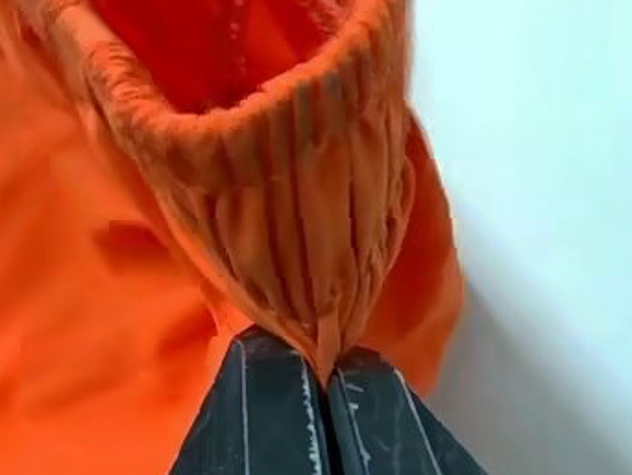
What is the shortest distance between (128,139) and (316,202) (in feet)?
0.062

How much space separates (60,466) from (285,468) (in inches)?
4.58

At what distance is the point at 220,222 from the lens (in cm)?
7.1

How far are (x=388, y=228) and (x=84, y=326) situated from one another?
12.3cm

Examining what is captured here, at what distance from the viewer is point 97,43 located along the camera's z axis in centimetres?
7.4

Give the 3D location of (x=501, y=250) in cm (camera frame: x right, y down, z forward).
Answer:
(4.7, 0.4, 19.4)

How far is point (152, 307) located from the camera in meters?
0.182

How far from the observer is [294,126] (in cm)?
6.5

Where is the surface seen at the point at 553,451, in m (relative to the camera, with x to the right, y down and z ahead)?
(0.050, 0.046, 0.157)

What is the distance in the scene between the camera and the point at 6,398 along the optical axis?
17.5 centimetres

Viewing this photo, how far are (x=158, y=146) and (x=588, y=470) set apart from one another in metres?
0.126

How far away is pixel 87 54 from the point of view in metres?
0.074

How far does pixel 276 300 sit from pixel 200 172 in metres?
0.018

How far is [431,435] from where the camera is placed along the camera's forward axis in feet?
0.228

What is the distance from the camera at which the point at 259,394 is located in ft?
0.232

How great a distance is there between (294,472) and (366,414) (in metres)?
0.011

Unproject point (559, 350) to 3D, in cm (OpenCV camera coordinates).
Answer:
(5.6, 2.6, 17.2)

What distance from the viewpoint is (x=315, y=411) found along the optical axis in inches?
2.72
